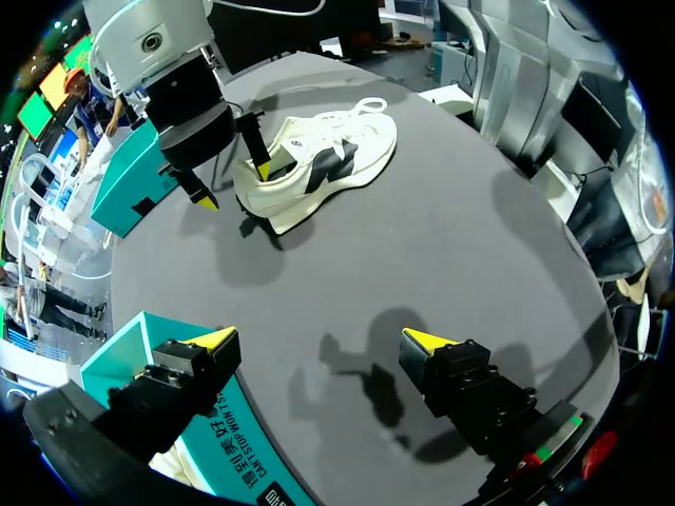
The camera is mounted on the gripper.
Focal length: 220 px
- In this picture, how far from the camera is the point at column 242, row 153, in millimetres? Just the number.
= 448
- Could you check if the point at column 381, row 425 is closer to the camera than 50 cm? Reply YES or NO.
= YES
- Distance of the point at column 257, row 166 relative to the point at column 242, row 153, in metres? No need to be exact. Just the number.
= 0.24
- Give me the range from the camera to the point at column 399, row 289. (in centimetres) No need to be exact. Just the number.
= 27
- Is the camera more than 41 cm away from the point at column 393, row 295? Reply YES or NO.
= NO
